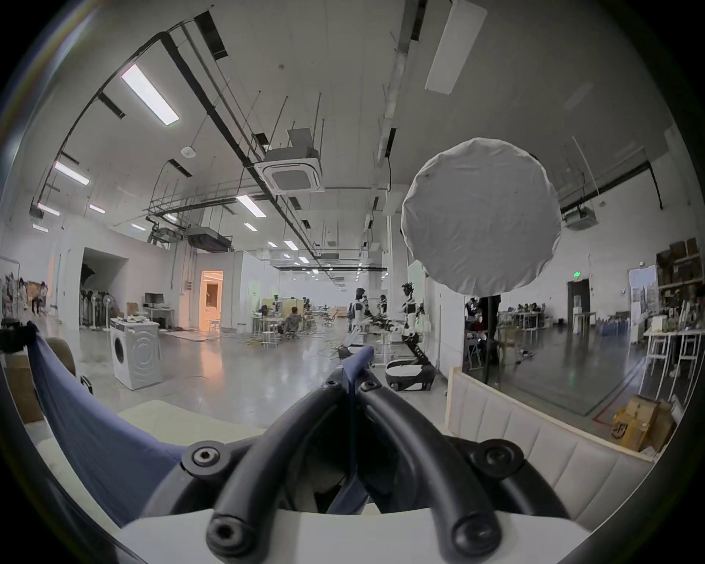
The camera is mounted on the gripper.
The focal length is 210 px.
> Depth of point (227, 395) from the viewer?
approximately 2.15 m
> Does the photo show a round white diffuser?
yes
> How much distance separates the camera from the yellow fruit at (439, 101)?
can't see any yellow fruit
